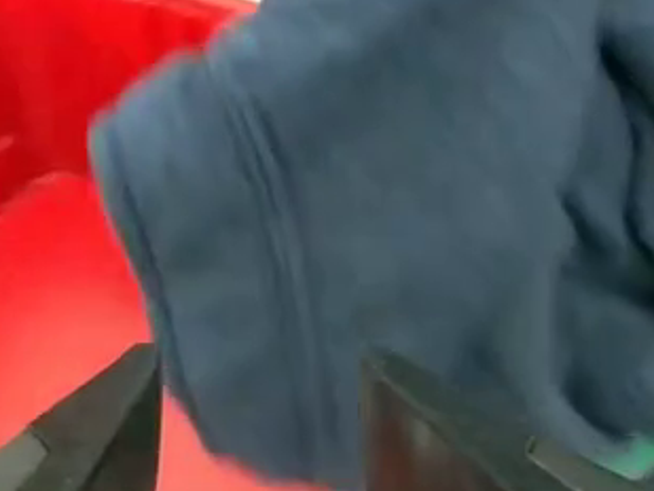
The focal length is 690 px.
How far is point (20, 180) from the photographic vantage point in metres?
0.535

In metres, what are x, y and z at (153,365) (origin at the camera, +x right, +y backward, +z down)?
(-0.025, -0.095, 0.017)

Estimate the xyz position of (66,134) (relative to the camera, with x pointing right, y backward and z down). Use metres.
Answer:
(-0.212, -0.536, -0.092)

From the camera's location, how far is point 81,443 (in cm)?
6.9

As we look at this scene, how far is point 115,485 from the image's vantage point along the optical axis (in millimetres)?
62

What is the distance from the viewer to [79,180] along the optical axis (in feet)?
1.871

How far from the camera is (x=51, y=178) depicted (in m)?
0.563

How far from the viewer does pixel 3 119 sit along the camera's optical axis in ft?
1.627

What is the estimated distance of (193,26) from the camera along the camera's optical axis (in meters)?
0.430

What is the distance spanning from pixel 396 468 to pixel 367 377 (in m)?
0.017

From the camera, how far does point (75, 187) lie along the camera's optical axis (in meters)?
0.568

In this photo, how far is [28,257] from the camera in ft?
1.691

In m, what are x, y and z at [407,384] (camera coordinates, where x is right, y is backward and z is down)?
(0.010, -0.094, 0.018)
